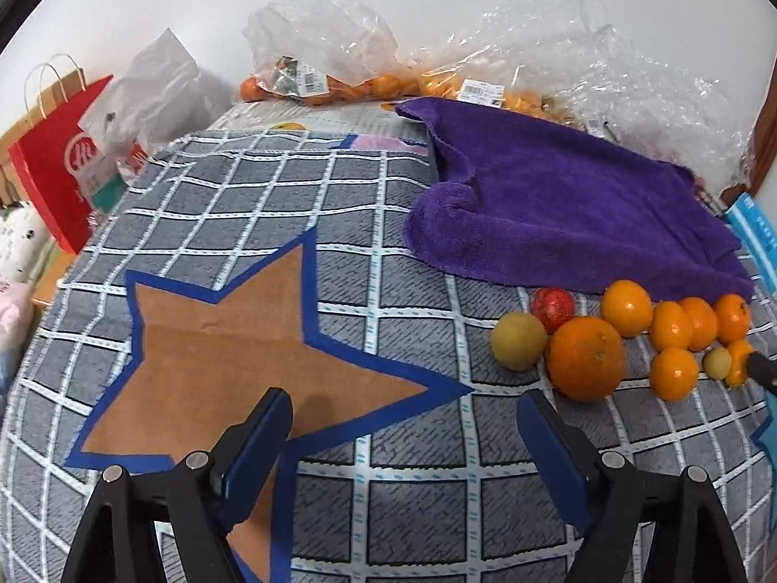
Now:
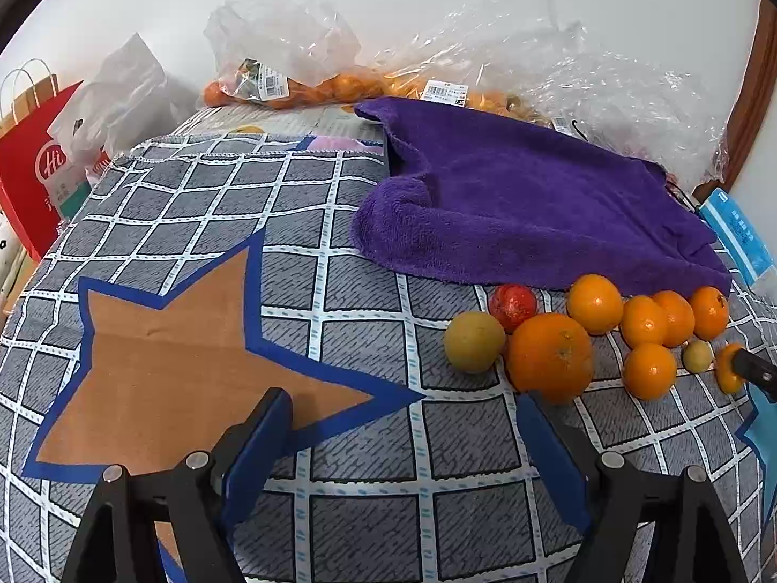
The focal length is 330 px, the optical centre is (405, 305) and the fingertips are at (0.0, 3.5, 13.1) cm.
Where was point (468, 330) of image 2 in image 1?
[512, 329]
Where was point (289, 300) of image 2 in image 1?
[345, 297]
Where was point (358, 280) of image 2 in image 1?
[411, 279]
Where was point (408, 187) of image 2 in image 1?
[458, 192]
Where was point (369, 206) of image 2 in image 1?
[420, 210]
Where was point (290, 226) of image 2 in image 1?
[342, 225]
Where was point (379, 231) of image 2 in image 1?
[430, 234]
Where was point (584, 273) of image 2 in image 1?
[617, 277]
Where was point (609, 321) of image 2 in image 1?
[639, 324]
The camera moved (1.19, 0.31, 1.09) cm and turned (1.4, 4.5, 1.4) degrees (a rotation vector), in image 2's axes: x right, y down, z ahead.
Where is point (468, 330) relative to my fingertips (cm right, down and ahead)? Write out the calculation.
In image 1: (512, 329)
Lens distortion: too large to triangulate
Depth by eye ~ 13.4 cm
Right of the camera = (x - centre x) * depth / focal length = (468 - 405) * 13.4 / 330 = 2.6 cm
Down from the camera = (y - centre y) * depth / focal length = (330 - 305) * 13.4 / 330 = 1.0 cm
Offset = (right, down, depth) - fingertips = (2.6, 1.0, 13.4) - (0.0, 3.5, 13.1) = (2.6, -2.5, 0.3) cm
Would closing now pinch that exact spot? no
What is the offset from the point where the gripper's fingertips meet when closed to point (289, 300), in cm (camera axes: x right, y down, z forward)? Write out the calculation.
In image 1: (345, 297)
Lens distortion: too large to triangulate
Depth by eye ~ 14.8 cm
Right of the camera ~ -5.5 cm
Down from the camera ~ -0.2 cm
Offset = (right, down, depth) - fingertips = (-5.5, -0.2, 14.8) - (0.0, 3.5, 13.1) = (-5.5, -3.7, 1.7) cm
Would closing now pinch that exact spot? no
